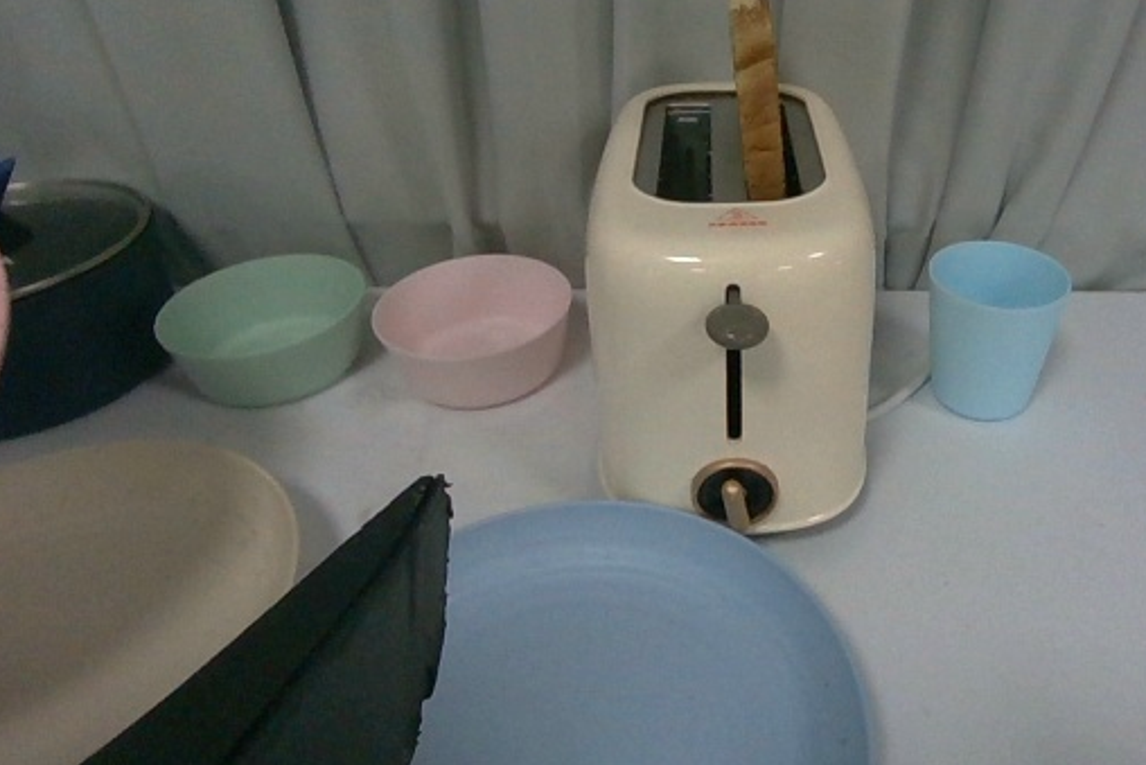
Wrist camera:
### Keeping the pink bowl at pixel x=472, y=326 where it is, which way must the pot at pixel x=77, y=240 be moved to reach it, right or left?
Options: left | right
right

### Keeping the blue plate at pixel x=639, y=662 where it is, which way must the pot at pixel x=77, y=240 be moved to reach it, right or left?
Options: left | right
right

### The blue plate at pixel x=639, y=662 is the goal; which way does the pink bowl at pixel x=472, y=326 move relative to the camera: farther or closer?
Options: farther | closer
closer

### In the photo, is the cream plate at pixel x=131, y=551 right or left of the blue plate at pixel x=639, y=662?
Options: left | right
left

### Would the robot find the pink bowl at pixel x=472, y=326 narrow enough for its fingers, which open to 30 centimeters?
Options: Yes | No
Yes

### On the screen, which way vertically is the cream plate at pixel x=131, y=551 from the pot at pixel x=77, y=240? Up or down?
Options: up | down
down

